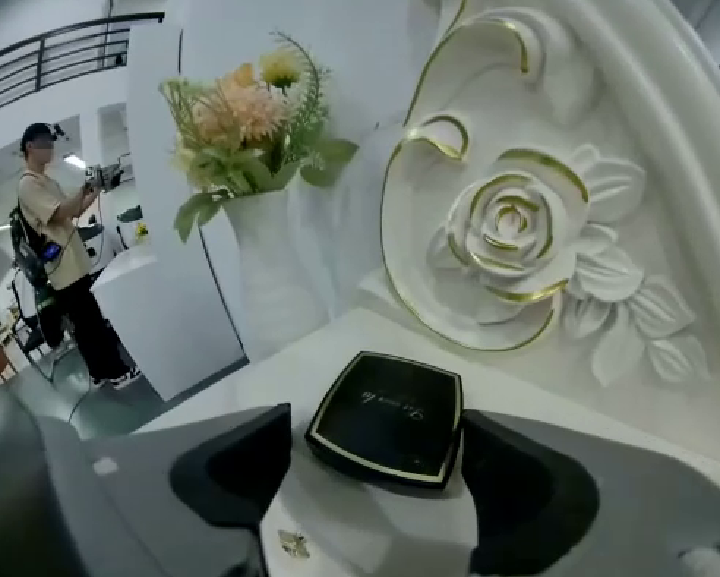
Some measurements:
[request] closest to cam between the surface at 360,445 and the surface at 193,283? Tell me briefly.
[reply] The surface at 360,445, by the look of it.
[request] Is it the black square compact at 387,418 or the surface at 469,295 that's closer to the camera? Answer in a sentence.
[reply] That's the black square compact at 387,418.
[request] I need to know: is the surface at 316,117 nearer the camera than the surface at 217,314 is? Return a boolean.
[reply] true
